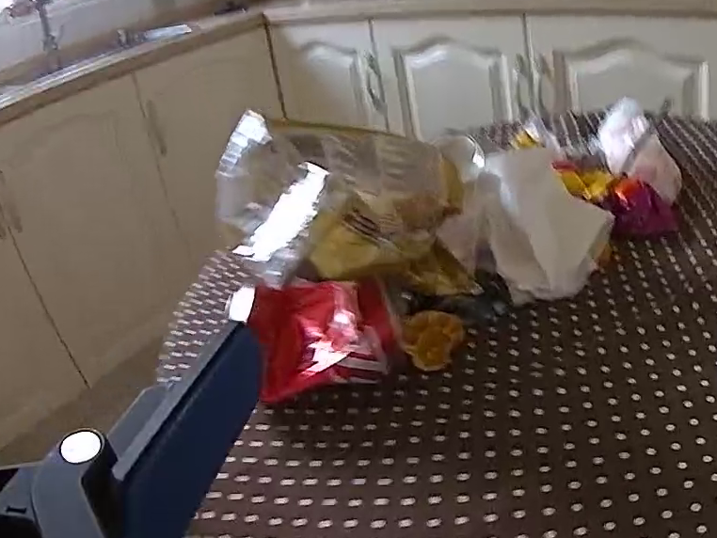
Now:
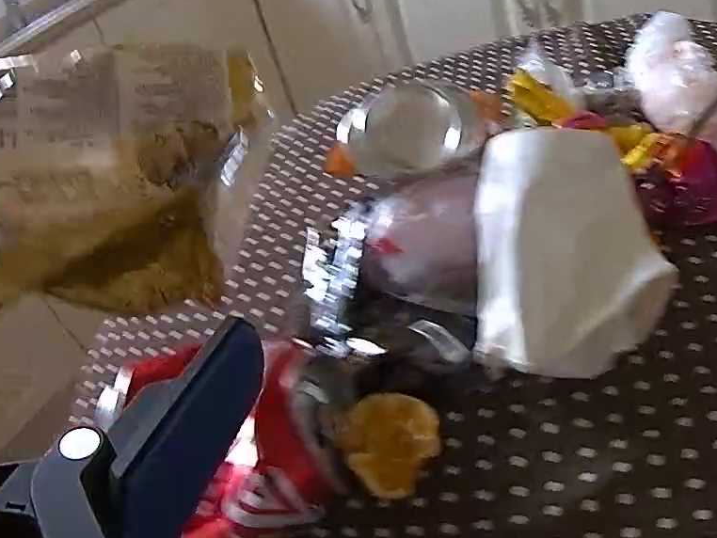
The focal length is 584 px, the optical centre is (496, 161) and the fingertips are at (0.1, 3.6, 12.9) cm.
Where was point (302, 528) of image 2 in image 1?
[374, 381]
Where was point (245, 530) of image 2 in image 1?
[341, 369]
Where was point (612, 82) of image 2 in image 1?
[586, 147]
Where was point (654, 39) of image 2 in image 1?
[617, 118]
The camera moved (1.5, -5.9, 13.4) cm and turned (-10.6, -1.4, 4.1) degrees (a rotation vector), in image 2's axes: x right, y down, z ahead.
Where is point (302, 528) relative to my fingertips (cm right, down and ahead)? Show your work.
Same point in image 1: (374, 381)
Lens distortion: too large to triangulate
Depth by eye ≈ 15.1 cm
Right of the camera ≈ -6.2 cm
Down from the camera ≈ 11.7 cm
Offset = (right, down, depth) - fingertips = (-6.2, 11.7, 15.1) - (0.1, 3.6, 12.9) = (-6.3, 8.1, 2.2) cm
Would the fingertips close on that exact spot? no
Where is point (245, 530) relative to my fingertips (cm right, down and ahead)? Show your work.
Same point in image 1: (341, 369)
Lens distortion: too large to triangulate
Depth by eye ≈ 14.2 cm
Right of the camera ≈ -7.8 cm
Down from the camera ≈ 11.5 cm
Offset = (right, down, depth) - fingertips = (-7.8, 11.5, 14.2) - (0.1, 3.6, 12.9) = (-7.9, 7.9, 1.3) cm
Would the fingertips close on that exact spot? no
